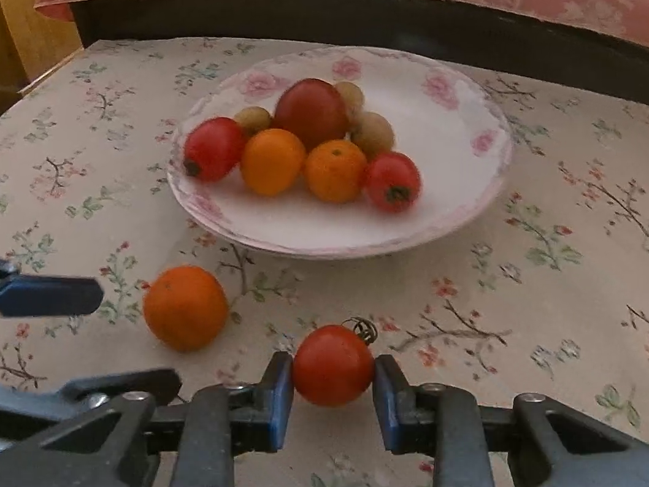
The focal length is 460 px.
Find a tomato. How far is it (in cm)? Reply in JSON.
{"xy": [333, 365], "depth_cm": 13.4}
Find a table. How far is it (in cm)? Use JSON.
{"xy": [603, 262], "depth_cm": 20.1}
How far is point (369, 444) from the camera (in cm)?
16.2
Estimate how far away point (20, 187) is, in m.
0.275
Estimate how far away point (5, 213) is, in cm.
25.9
